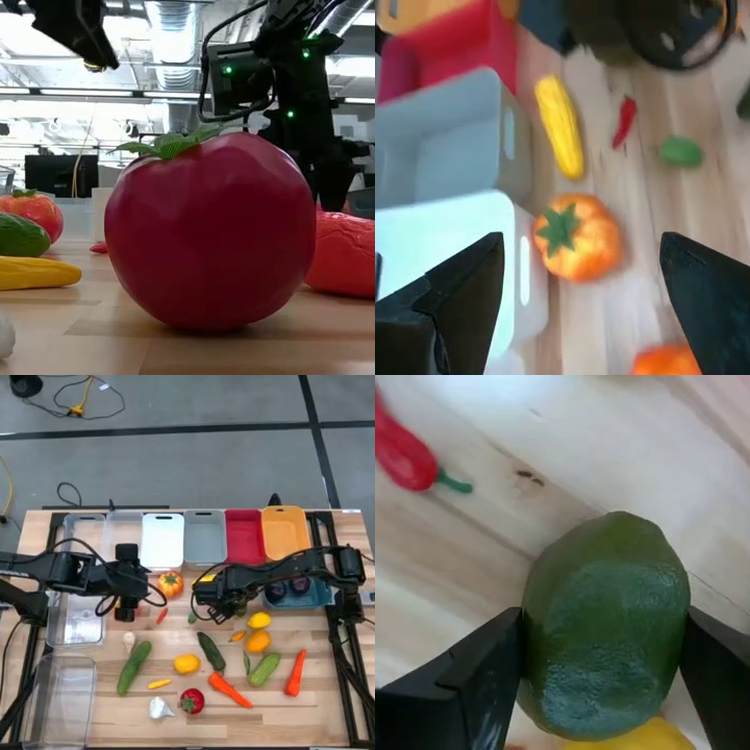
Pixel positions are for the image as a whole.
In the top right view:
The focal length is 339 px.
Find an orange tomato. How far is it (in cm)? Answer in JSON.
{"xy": [576, 241], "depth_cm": 28.0}
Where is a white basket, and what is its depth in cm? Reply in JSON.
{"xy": [431, 233], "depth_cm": 41.8}
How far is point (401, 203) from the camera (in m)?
0.442
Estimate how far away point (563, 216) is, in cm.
29.2
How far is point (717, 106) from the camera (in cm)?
32.3
